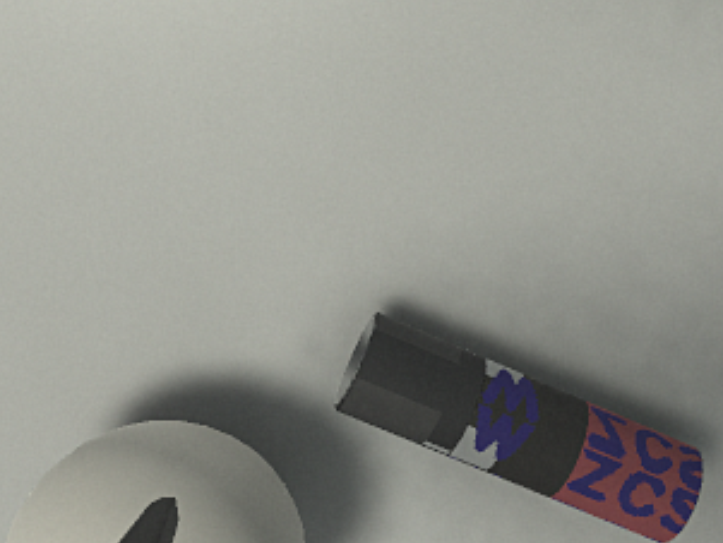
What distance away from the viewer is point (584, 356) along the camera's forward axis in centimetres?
15.1

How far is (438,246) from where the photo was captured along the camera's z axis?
146mm

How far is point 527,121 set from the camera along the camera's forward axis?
0.450 feet

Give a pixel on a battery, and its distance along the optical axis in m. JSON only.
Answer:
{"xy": [520, 428], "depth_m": 0.142}

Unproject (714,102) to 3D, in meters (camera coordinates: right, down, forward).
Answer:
(0.045, -0.021, 0.133)

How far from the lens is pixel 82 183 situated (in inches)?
5.85

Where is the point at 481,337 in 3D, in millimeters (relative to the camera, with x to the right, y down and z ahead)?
(17, 9, 152)

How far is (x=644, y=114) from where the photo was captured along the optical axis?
13.5 centimetres

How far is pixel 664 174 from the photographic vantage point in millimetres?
138

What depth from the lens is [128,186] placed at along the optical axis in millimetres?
148

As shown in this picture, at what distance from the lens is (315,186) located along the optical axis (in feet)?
0.47
